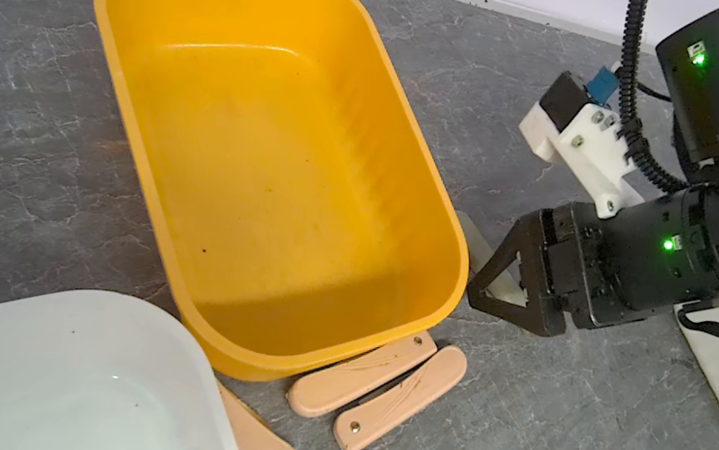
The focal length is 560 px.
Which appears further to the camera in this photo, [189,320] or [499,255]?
[499,255]

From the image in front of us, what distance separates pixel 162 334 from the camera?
257mm

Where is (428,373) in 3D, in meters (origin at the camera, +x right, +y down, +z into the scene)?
(0.045, 0.088, 0.346)

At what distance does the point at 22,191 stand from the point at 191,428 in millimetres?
156

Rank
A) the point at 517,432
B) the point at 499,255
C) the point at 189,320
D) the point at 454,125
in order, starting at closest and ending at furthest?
1. the point at 189,320
2. the point at 499,255
3. the point at 517,432
4. the point at 454,125

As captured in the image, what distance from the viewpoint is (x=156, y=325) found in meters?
0.25

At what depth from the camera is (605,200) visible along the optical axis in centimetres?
27.9

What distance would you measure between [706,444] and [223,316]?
381mm

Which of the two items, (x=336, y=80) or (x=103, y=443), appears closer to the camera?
(x=103, y=443)

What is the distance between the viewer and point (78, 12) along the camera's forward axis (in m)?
0.39

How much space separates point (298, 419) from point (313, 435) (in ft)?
0.04

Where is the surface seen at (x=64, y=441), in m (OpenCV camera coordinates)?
(-0.136, 0.096, 0.275)

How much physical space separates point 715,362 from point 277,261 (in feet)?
1.19

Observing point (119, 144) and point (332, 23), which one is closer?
point (119, 144)

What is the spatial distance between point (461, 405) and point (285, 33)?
0.889ft

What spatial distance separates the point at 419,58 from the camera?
49.6cm

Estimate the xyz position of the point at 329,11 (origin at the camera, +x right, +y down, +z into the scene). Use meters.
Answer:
(-0.017, -0.135, 0.404)

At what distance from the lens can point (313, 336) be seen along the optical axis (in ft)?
1.11

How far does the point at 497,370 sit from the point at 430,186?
13.0cm

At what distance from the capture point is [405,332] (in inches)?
11.42

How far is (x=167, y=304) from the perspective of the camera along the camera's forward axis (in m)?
0.32

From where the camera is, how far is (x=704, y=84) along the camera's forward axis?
0.22 metres

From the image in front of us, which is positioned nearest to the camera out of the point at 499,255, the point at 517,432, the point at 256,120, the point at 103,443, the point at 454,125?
the point at 103,443
